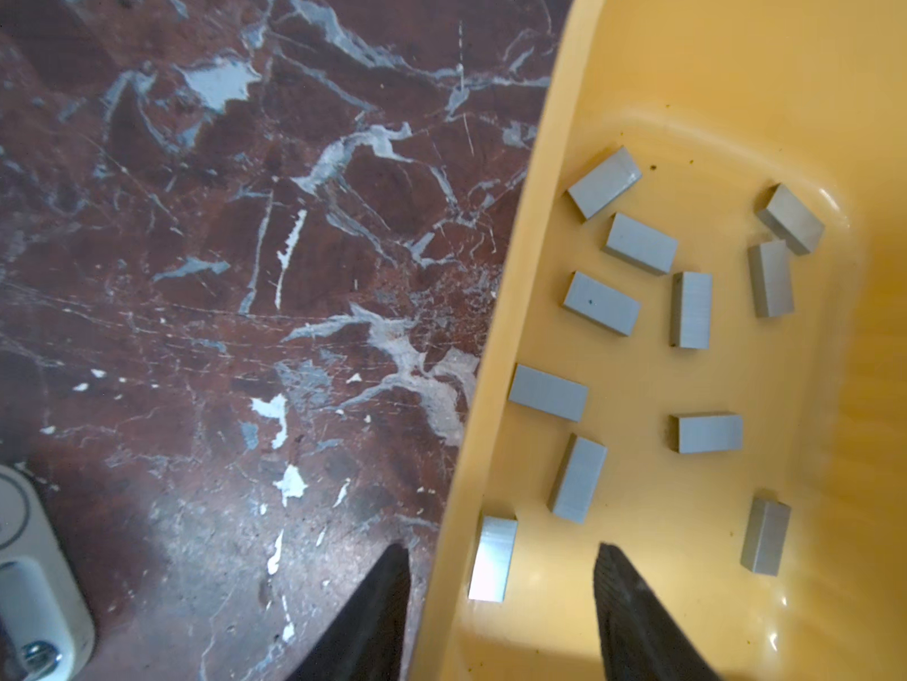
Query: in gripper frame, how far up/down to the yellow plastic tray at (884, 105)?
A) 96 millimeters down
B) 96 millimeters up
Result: B
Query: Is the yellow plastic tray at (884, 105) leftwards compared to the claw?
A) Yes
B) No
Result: B
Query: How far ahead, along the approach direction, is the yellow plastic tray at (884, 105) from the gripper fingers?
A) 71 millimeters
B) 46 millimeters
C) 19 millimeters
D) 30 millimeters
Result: A
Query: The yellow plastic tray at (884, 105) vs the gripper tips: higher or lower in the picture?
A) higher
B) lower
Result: A
